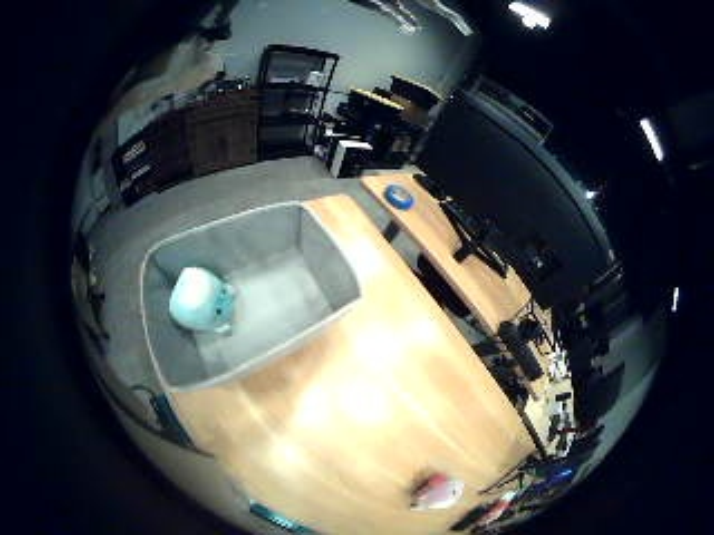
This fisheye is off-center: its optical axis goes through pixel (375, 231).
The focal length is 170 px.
Q: From where the camera stands, is the point at 422,224 or the point at 295,319 closer?
A: point at 295,319
Q: Which is farther away in this picture, the point at 474,128 or the point at 282,192?
A: point at 282,192
Q: Compute the depth of the point at 246,366 in camera coordinates. Measure in cm.
A: 13.9
